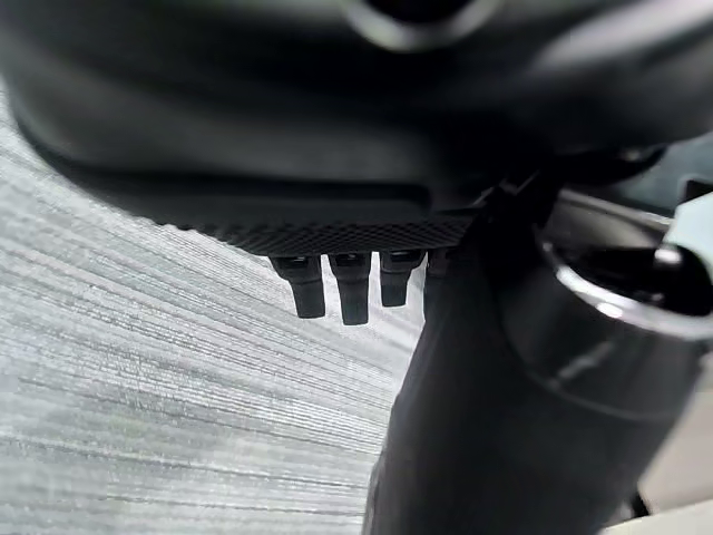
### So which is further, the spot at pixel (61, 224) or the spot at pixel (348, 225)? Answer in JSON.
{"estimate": "spot at pixel (61, 224)"}

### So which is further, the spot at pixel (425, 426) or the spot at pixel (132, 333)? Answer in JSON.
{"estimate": "spot at pixel (132, 333)"}

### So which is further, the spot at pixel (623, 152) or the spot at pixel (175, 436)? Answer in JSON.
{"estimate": "spot at pixel (175, 436)"}

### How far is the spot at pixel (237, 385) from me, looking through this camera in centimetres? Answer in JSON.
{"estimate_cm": 29.8}

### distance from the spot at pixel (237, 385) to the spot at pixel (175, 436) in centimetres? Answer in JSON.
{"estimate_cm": 6.1}

